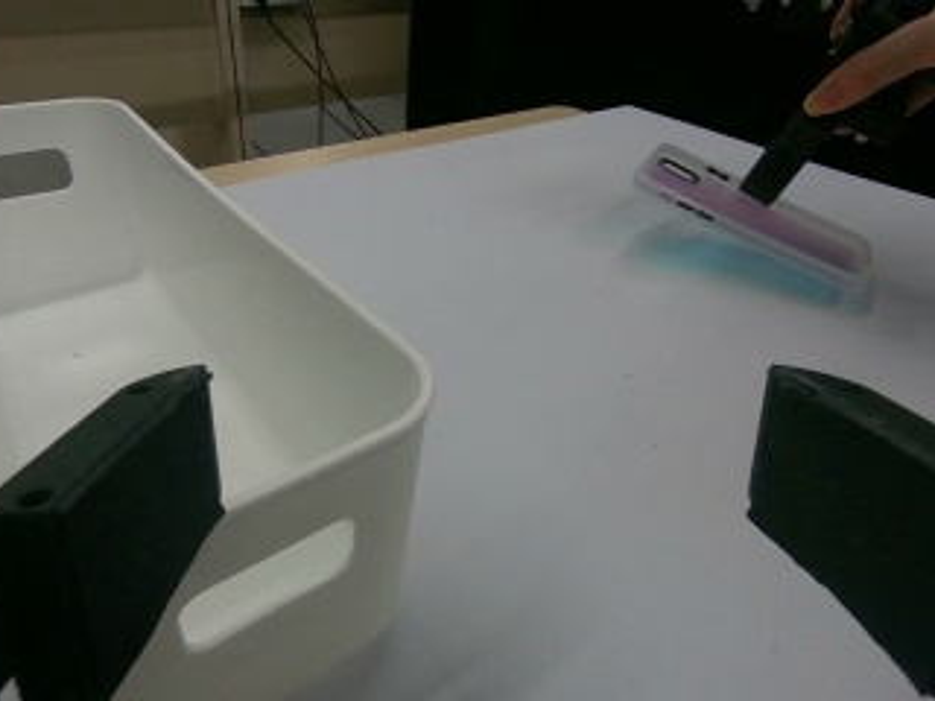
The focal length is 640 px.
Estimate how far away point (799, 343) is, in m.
0.336
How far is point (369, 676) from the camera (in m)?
0.198
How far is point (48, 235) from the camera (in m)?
0.335
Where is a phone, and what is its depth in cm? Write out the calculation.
Location: (810, 243)
Edges: (652, 156), (873, 282)
Apparent span = sqrt((873 - 652)^2 + (282 - 156)^2) = 254 px
Physical span ≈ 15.3 cm
Depth = focal length * physical span / apparent span = 640 * 15.3 / 254 = 38.6 cm
